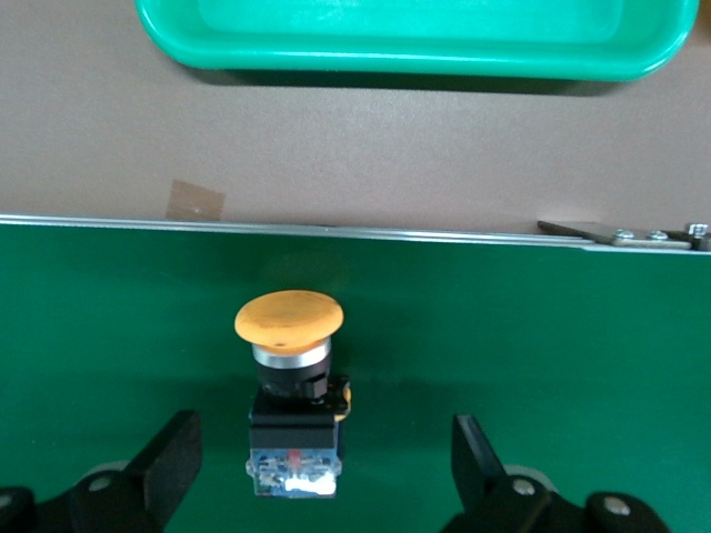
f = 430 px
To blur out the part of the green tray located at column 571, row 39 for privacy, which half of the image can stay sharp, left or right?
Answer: left
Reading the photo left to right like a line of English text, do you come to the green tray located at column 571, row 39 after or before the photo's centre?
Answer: after
